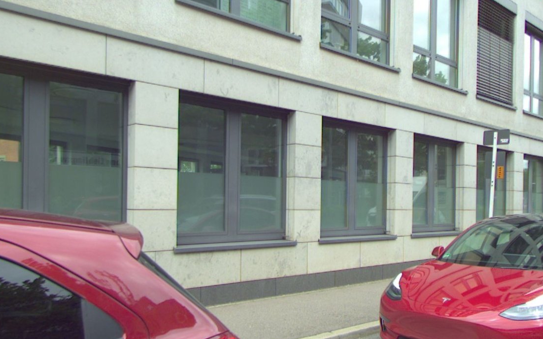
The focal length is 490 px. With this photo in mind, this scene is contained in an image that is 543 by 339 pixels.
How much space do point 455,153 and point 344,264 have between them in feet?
15.5

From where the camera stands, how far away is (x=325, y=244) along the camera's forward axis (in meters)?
8.07

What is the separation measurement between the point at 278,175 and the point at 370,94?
8.15ft

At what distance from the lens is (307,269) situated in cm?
772

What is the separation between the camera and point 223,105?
700 centimetres

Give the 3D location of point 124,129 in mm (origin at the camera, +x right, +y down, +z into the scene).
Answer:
(-1796, -462, 5987)

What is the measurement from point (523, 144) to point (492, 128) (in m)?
2.55

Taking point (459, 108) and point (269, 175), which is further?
point (459, 108)

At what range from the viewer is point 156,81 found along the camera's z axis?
20.0ft

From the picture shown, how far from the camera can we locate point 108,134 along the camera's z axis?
233 inches

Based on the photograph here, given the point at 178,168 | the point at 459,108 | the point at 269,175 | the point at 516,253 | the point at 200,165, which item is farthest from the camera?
the point at 459,108

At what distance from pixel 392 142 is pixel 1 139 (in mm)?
6830

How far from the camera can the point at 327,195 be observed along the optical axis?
8.46 m

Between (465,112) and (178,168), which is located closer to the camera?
(178,168)

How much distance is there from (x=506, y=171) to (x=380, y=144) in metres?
3.33

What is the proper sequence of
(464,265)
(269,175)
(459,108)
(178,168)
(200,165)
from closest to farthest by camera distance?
1. (464,265)
2. (178,168)
3. (200,165)
4. (269,175)
5. (459,108)

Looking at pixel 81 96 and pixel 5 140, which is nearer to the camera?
pixel 5 140

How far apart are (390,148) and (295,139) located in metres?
2.67

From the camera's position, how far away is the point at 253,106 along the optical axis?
7.38 meters

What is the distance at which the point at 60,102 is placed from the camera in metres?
8.30

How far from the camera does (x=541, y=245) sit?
6736 millimetres

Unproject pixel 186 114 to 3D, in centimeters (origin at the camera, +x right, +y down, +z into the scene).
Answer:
(-164, -101, 947)

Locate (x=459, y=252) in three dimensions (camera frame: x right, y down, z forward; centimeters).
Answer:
(219, 93, 568)
